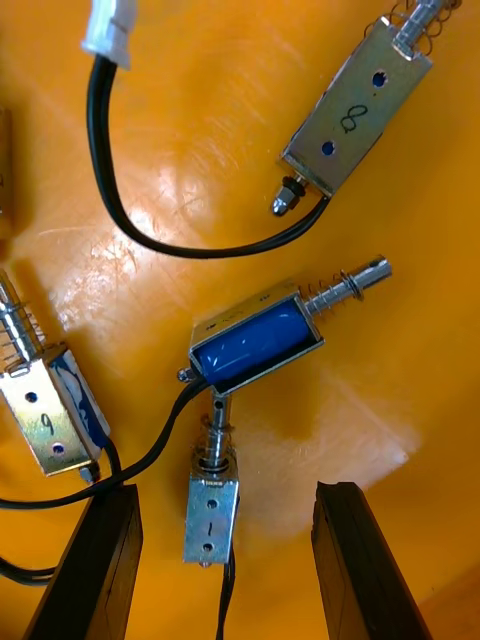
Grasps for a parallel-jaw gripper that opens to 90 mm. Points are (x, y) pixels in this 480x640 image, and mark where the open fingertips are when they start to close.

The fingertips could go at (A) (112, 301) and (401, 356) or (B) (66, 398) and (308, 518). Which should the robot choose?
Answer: A

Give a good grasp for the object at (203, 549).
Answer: [[146, 333], [280, 406]]

